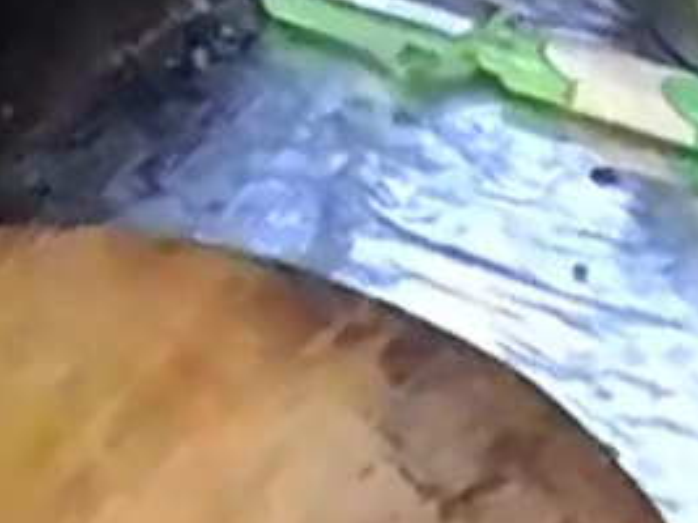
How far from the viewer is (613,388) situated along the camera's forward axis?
1.259ft

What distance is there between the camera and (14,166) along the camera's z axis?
0.430 meters

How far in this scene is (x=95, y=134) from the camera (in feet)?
1.430

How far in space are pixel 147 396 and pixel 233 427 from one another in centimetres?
1.6

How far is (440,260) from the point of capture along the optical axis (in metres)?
0.409

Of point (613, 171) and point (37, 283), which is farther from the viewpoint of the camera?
point (613, 171)

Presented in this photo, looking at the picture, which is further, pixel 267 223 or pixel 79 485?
pixel 267 223

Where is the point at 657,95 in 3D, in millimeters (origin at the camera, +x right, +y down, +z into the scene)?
(67, -37, 430)

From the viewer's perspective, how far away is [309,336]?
0.361m

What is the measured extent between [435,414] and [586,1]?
0.158 m

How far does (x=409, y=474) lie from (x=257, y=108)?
12.5 centimetres

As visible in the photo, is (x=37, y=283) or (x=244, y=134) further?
(x=244, y=134)

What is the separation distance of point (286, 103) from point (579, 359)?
0.094m

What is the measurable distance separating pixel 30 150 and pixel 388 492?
138 millimetres

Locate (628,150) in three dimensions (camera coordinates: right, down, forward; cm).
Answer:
(6.1, -2.4, 42.7)

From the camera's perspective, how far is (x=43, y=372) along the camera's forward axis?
0.354 meters

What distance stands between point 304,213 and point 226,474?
0.296ft

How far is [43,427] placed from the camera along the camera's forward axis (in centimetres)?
34.6

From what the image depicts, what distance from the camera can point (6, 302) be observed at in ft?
1.199

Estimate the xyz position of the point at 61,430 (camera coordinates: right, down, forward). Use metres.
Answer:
(-0.049, 0.029, 0.346)

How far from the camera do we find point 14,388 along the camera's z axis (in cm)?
35.2
